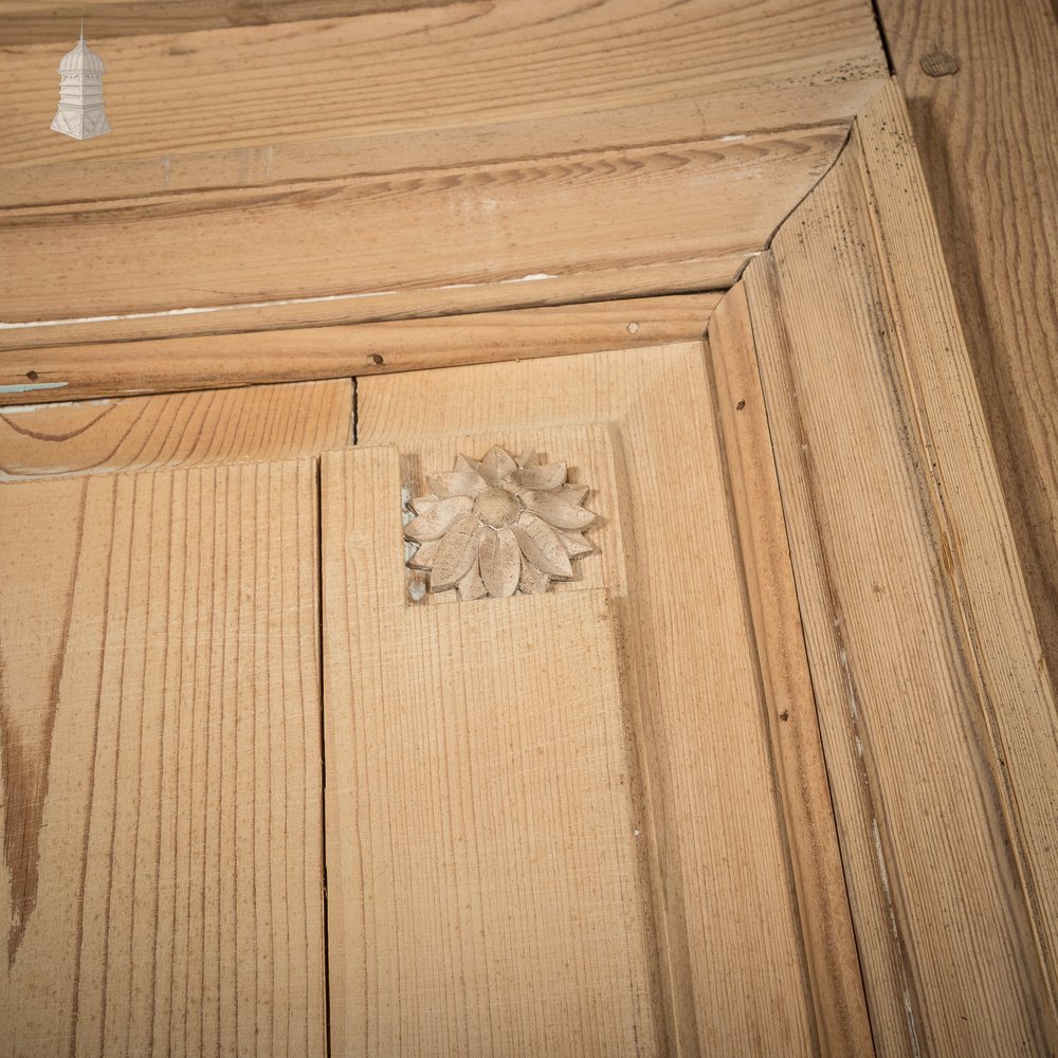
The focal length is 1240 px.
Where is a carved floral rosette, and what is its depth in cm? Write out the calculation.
Position in the image: (499, 527)
Edge pixels: (411, 540), (595, 514)
Span in the image = √((595 − 411)² + (540 − 514)²) = 186 px
True span ≈ 5.3 cm
Depth = focal length × true span ÷ span in the image = 1240 × 5.3 ÷ 186 = 35.3 cm
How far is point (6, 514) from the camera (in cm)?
36.0
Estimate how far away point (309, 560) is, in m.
0.353
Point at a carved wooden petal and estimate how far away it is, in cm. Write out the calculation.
Position in the image: (557, 510)
Edge pixels: (518, 494), (590, 523)
Span in the image = √((590 − 518)² + (523 − 494)²) = 78 px
True span ≈ 2.2 cm
Depth = focal length × true span ÷ span in the image = 1240 × 2.2 ÷ 78 = 35.0 cm
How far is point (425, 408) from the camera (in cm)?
37.0
